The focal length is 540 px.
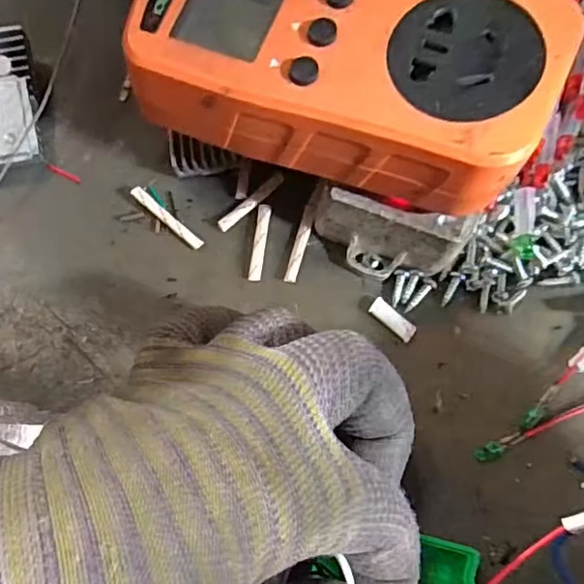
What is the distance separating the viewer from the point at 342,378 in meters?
0.146

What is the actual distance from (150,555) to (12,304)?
5.92 inches

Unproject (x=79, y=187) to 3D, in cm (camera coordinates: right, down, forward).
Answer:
(-9.2, -4.5, 23.0)

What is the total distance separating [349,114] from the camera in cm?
17.5

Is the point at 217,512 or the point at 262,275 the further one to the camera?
the point at 262,275

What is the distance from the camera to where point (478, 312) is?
229 millimetres

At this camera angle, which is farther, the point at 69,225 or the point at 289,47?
the point at 69,225

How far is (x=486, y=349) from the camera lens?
0.226 metres

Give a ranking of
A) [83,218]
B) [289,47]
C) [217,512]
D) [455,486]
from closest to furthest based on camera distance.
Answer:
[217,512], [289,47], [455,486], [83,218]

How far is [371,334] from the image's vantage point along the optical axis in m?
0.223

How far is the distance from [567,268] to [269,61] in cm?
13.8

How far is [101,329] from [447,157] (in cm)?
13.5

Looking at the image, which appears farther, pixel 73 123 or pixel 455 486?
pixel 73 123

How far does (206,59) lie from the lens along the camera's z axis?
177 millimetres

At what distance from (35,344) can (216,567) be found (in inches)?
5.63

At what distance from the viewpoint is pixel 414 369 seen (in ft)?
0.719

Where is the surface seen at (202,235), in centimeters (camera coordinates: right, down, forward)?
(-3.9, -2.2, 22.9)

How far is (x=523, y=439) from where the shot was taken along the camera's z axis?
213mm

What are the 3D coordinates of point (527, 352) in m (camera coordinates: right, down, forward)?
(0.087, 0.026, 0.226)

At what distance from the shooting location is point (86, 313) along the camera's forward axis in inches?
8.35

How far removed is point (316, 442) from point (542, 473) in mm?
124

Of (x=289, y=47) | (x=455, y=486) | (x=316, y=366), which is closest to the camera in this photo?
(x=316, y=366)

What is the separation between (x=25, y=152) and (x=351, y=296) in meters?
0.146
